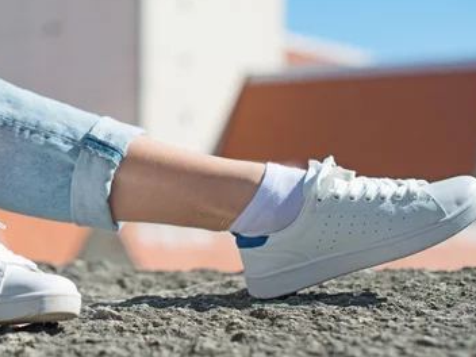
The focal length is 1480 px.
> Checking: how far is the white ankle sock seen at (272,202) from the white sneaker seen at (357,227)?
0.10 metres
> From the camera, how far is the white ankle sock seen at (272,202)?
1.62 metres
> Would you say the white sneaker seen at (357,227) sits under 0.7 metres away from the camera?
nope
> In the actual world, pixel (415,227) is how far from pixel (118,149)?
0.34 metres
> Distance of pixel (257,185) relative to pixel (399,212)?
0.16 metres
